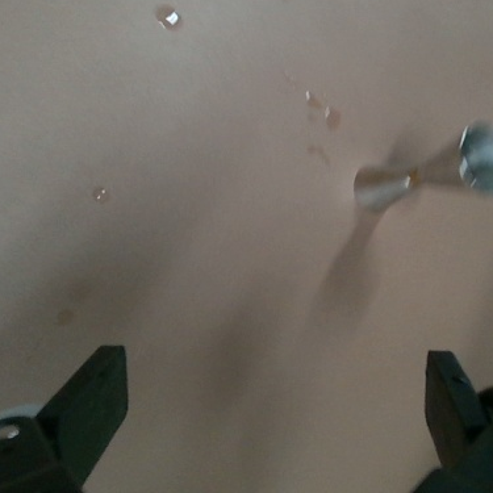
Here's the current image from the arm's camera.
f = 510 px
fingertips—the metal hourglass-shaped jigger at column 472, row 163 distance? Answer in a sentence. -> The distance from the fingertips to the metal hourglass-shaped jigger at column 472, row 163 is 21.5 cm.
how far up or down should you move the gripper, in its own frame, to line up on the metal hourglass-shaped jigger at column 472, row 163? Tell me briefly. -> The gripper should go 6.0 cm up.
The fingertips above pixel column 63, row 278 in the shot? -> No.
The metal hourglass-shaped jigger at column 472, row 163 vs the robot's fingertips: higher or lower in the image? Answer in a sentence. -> In the image, the metal hourglass-shaped jigger at column 472, row 163 appears higher than the robot's fingertips.
